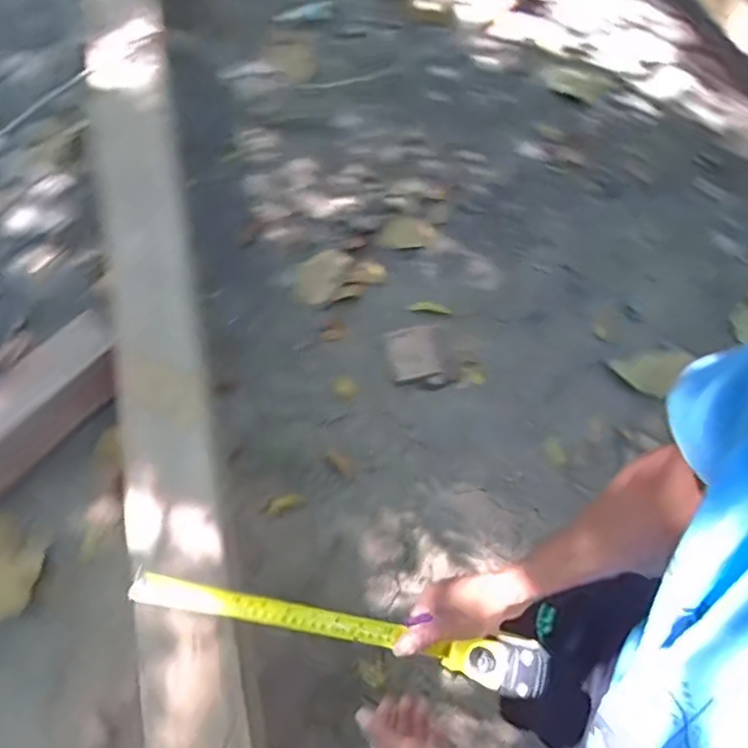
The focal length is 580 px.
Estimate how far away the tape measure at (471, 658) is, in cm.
56.7
